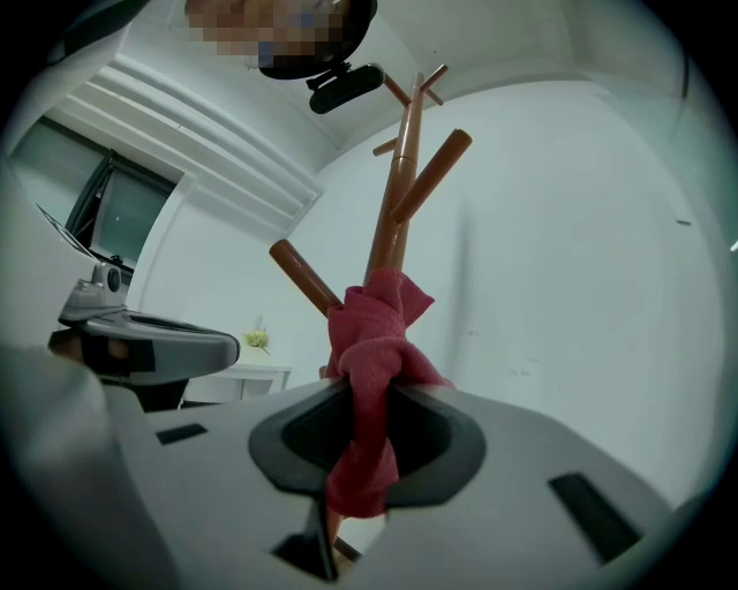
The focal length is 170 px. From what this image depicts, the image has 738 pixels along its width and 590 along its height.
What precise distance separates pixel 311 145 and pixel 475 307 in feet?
7.13

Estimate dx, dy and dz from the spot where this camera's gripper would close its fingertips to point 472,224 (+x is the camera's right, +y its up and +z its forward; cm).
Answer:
(26.0, 22.1, 27.5)

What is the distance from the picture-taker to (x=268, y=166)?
873mm

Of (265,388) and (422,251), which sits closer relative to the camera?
(422,251)

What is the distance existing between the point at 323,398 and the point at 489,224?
0.47 m

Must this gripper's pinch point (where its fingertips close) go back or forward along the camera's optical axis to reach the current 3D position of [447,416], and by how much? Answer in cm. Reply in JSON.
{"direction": "back", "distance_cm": 5.1}

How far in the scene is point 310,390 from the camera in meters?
0.08

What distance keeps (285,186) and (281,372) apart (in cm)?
115.6

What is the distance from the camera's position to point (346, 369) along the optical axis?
0.10m

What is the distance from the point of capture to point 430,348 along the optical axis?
367mm

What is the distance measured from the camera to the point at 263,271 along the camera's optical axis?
4.108 feet

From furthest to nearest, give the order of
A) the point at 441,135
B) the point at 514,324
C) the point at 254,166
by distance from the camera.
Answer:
the point at 254,166 > the point at 441,135 > the point at 514,324

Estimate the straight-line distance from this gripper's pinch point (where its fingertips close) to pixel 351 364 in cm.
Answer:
1.3

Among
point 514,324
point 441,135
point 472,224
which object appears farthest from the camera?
point 441,135

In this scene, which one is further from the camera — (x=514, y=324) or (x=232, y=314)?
(x=232, y=314)

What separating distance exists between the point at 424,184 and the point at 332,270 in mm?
586

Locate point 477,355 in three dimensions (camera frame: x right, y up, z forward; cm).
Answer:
(21.4, -12.7, 30.3)

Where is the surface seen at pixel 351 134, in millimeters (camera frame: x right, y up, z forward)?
(-218, 1771, 1556)

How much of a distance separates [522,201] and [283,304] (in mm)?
1080

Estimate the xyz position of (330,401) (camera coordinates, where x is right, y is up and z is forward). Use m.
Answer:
(-0.020, -0.054, 0.075)

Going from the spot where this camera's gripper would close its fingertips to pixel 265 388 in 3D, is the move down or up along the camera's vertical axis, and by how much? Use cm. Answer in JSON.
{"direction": "down", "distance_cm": 36.4}

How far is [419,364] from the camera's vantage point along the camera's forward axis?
9.9 centimetres

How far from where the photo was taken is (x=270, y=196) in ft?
3.52

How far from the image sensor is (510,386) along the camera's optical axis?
248 millimetres

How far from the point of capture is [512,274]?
0.976 feet

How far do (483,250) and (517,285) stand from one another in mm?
107
